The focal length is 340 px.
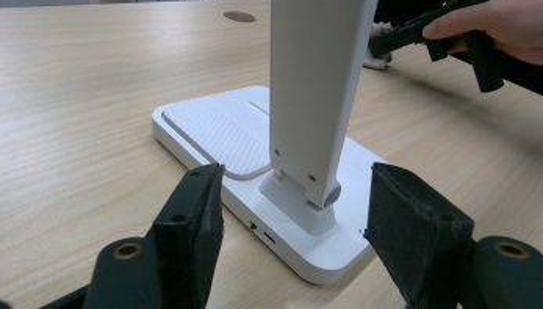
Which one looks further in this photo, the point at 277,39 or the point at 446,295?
the point at 277,39

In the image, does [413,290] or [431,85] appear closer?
[413,290]

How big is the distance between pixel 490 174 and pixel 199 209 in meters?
0.30

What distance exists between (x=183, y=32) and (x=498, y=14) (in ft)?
1.10

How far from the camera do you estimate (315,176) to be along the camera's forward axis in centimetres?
16.0

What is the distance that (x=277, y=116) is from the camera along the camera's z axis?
0.16 m

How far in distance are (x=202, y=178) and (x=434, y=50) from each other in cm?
37.5

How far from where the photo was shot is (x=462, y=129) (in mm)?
355

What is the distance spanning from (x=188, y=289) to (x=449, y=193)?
246 millimetres

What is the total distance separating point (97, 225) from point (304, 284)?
0.12 m

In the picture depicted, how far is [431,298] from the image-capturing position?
0.246 feet

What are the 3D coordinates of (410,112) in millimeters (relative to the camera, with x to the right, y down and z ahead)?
(148, -45, 364)

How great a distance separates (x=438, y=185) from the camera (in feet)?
0.88

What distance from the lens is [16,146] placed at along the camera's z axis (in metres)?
0.22

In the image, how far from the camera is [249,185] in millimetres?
204

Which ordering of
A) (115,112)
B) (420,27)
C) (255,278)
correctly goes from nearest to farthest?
(255,278), (115,112), (420,27)

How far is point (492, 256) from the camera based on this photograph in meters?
0.06

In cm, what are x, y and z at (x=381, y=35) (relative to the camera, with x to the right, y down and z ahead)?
(13.2, -14.3, 41.4)

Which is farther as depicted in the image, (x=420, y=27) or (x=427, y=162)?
(x=420, y=27)

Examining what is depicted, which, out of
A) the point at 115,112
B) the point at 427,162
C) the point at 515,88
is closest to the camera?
the point at 115,112

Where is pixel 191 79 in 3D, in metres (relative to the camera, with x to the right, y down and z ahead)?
(-0.078, -0.073, 0.331)

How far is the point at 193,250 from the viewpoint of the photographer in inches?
2.82

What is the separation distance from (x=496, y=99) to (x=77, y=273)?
19.32 inches
